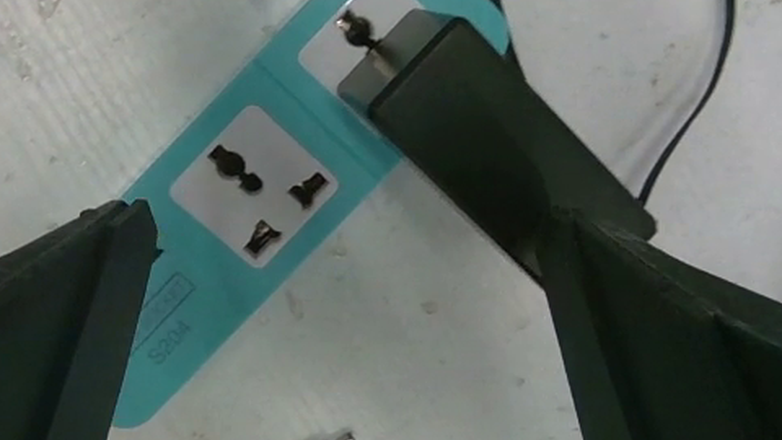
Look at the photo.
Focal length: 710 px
Lateral offset, tool tip to the teal power strip at (x=240, y=237) in mm?
=> 29 left
What is the forward (approach-axis) distance from the jaw tips to the teal power strip at (x=240, y=237) in mm? Leave out the unit.
=> 20
